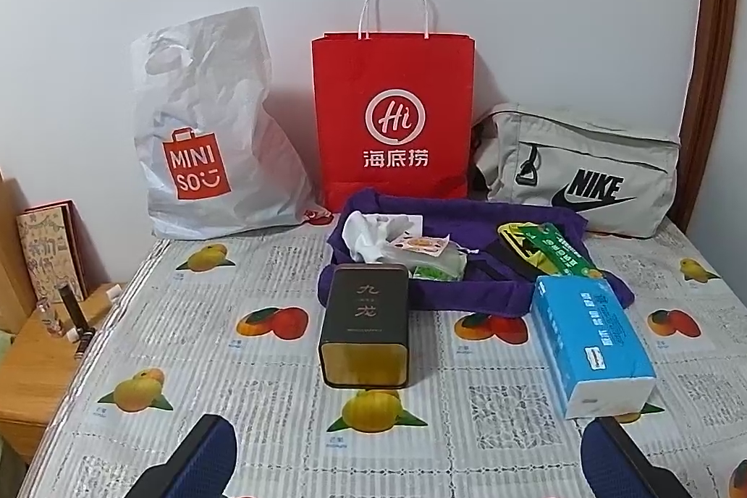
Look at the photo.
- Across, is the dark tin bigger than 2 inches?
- Yes.
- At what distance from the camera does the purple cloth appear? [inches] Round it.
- That's 23 inches.
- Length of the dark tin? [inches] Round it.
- Maybe 5 inches.
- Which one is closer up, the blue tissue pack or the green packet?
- The blue tissue pack is nearer.
